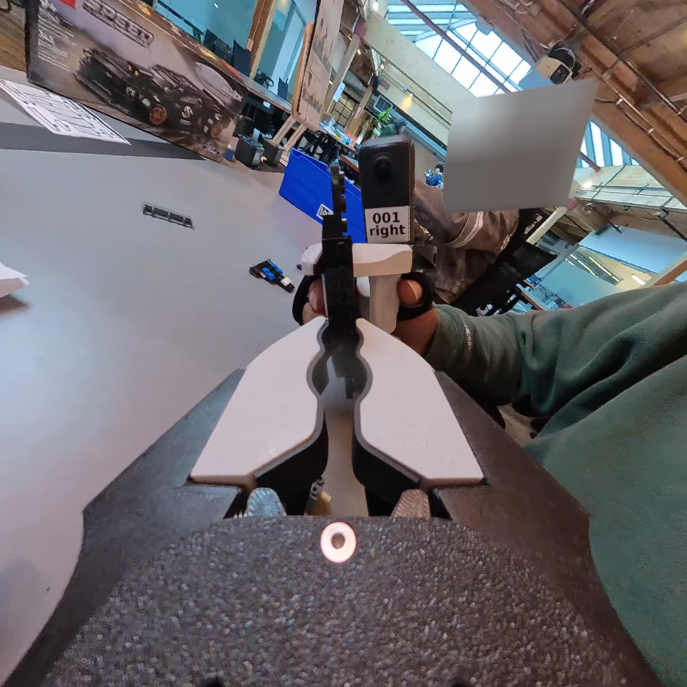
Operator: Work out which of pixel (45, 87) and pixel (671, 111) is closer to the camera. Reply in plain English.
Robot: pixel (45, 87)
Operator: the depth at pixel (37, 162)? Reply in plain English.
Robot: 27.3 cm from the camera.
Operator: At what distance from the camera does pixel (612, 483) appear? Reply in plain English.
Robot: Somewhere near 20.9 cm.
